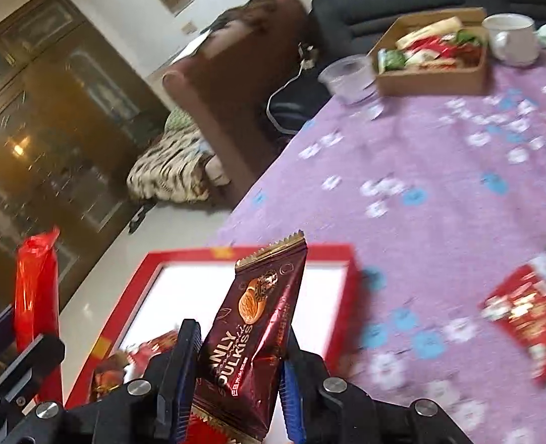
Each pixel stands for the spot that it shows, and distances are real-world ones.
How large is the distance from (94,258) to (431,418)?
3.243 metres

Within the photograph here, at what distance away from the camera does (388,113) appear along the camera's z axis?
38.2 centimetres

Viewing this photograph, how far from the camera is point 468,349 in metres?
0.159

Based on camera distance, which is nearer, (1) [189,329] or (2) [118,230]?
(1) [189,329]

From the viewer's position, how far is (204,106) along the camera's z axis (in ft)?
4.013

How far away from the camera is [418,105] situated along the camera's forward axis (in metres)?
0.361

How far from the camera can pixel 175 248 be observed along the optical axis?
2026 mm

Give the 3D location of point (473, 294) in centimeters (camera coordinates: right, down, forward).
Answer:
(14.3, 4.7, 18.2)

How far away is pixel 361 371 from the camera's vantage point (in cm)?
18.9

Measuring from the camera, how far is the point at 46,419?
52mm

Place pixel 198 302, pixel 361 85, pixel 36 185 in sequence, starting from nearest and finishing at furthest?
pixel 198 302 < pixel 361 85 < pixel 36 185

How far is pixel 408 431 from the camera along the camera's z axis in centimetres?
6.2

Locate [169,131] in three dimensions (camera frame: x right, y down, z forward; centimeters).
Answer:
(-92.0, -84.3, 263.7)

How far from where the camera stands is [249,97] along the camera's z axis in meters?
1.346

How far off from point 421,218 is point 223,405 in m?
0.224

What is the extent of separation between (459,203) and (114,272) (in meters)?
2.578

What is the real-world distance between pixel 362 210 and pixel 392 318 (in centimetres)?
11.7

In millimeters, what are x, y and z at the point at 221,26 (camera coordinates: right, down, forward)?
(-207, -925, 1235)

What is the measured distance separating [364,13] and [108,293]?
98.91 inches

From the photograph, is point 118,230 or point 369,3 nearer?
point 369,3

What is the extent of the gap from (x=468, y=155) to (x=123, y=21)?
3272 mm

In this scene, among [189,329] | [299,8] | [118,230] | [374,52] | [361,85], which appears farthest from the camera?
[118,230]
